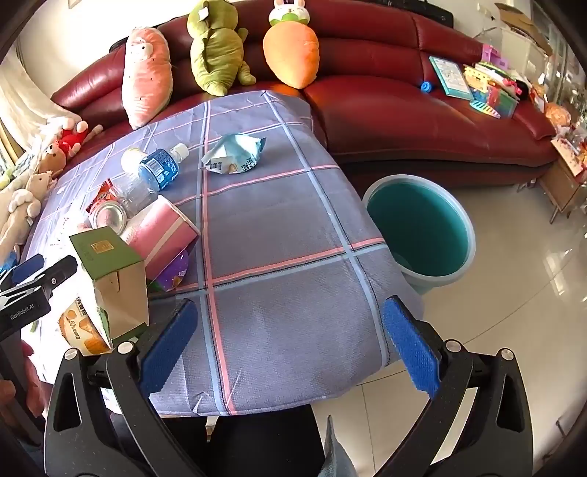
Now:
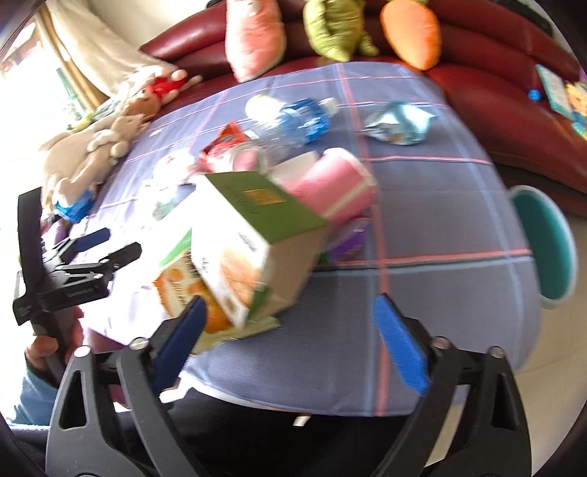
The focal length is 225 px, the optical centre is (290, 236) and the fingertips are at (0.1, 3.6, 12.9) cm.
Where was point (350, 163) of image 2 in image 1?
[169, 206]
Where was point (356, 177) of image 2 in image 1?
[174, 217]
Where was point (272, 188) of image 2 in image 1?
[112, 239]
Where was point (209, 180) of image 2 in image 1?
[71, 240]
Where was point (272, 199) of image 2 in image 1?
[106, 247]
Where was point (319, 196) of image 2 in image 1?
[146, 238]
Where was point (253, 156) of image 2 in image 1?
[111, 212]
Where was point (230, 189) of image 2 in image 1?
[81, 245]
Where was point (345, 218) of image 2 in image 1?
[173, 251]
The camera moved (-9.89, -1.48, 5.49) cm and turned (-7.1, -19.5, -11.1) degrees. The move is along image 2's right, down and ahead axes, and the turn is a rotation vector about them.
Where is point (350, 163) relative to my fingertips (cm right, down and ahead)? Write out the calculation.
Match in image 1: (169, 206)
Lens distortion: too large to triangulate
Depth by eye: about 19.0 cm
Right of the camera: about 5.4 cm
Down from the camera: about -6.6 cm
From the fingertips = (right, down, depth) - fingertips = (5.4, -6.6, 19.0) - (0.1, 3.6, 12.9) = (5.3, -10.2, 6.1) cm
Between the fingers? no
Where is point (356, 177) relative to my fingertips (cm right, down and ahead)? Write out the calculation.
Match in image 1: (174, 217)
Lens distortion: too large to triangulate
Depth by eye: about 18.8 cm
Right of the camera: about 5.8 cm
Down from the camera: about -5.2 cm
From the fingertips = (right, down, depth) - fingertips = (5.8, -5.2, 18.8) - (0.1, 3.6, 12.9) = (5.7, -8.8, 5.9) cm
Between the fingers? no
